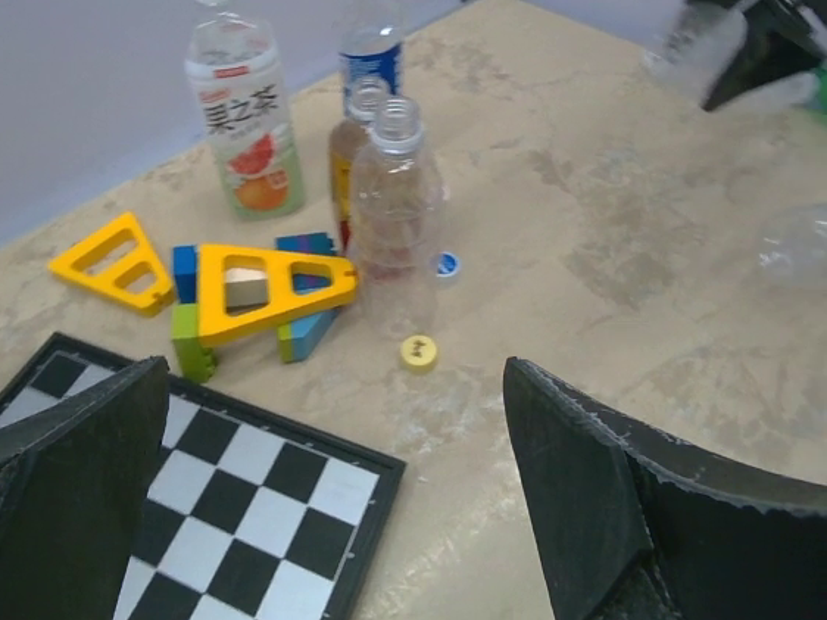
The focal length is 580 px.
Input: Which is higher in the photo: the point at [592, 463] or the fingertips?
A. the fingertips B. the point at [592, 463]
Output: A. the fingertips
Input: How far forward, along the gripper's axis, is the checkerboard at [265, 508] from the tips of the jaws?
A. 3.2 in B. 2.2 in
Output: B. 2.2 in
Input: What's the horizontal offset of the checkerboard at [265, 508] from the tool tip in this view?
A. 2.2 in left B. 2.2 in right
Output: A. 2.2 in left
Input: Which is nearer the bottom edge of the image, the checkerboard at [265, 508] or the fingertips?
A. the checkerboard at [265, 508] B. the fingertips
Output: A. the checkerboard at [265, 508]
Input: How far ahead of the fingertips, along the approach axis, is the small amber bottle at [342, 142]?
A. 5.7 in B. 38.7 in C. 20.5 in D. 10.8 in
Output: D. 10.8 in
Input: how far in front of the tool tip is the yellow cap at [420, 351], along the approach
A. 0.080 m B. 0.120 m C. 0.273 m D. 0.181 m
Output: D. 0.181 m
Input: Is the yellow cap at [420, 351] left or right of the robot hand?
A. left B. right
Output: B. right
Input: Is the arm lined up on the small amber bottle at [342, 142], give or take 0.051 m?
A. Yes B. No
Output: B. No
